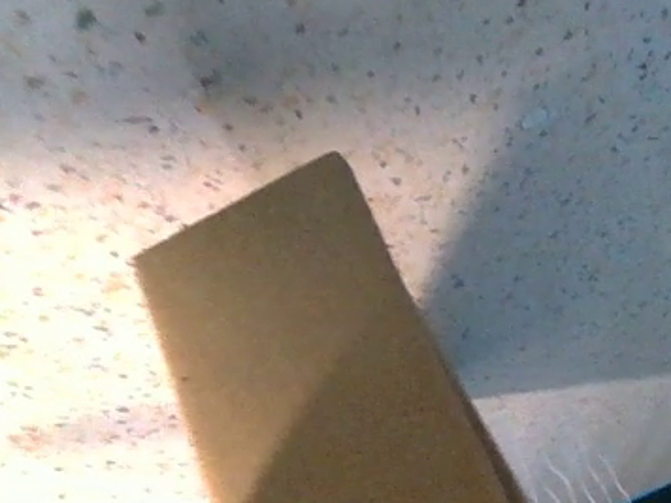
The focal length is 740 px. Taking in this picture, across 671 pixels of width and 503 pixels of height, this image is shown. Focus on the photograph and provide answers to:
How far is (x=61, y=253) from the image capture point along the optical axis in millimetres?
176

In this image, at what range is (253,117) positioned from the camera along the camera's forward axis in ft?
0.538

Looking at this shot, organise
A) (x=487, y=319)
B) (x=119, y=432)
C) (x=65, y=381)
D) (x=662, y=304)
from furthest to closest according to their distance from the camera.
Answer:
(x=662, y=304), (x=487, y=319), (x=119, y=432), (x=65, y=381)

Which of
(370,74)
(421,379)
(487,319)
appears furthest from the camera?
(487,319)

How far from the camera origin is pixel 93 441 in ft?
0.815

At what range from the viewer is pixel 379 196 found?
0.656 ft

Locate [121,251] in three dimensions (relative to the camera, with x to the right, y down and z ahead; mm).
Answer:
(-52, 0, 182)

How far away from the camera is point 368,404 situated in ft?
0.359

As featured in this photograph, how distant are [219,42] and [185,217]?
0.049 meters

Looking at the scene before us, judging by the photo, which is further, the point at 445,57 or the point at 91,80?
the point at 445,57

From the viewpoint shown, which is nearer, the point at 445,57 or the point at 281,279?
the point at 281,279

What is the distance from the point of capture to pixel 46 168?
0.509 ft

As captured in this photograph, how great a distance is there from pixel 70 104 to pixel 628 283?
23.8cm

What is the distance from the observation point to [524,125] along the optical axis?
0.198 meters

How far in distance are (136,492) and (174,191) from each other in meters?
0.167

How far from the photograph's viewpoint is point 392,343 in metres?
0.113

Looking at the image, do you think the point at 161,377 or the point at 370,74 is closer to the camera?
the point at 370,74

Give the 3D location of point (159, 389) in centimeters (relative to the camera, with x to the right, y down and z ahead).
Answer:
(-5.7, 4.4, 23.7)

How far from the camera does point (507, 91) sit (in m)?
0.185

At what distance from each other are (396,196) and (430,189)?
0.035 feet

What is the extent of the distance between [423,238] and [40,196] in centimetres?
10.9

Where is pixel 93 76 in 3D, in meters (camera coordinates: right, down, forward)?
(-0.045, -0.033, 0.143)
